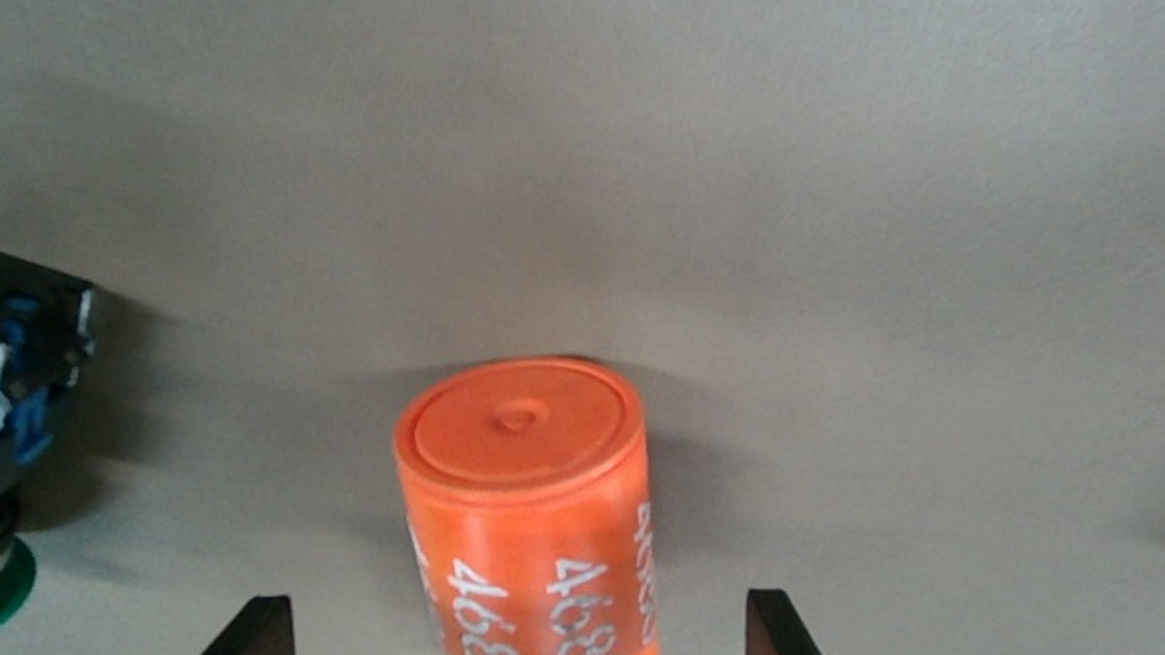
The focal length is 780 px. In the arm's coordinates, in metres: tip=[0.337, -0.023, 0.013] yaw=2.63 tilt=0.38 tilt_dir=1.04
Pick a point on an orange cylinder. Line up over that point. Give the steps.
Orange cylinder: at (527, 599)
Where the gripper would land: (524, 610)
Gap right in the picture ≈ 0.003 m
Gap up in the picture ≈ 0.023 m
Picture right, in the arm's axes = (cos(yaw), sin(yaw)) = (cos(2.63), sin(2.63)) = (-0.872, 0.490)
Picture up, in the arm's axes = (-sin(yaw), cos(yaw)) = (-0.490, -0.872)
Move = gap right × picture right + gap up × picture up = 0.003 × (-0.872, 0.490) + 0.023 × (-0.490, -0.872) = (-0.014, -0.019) m
Goal = tip + move = (0.337, -0.023) + (-0.014, -0.019) = (0.323, -0.042) m
Length of the move = √((-0.014)² + (-0.019)²) = 0.024 m
Lined up to begin with (within 0.02 m)? 0.024 ≥ 0.02, so no
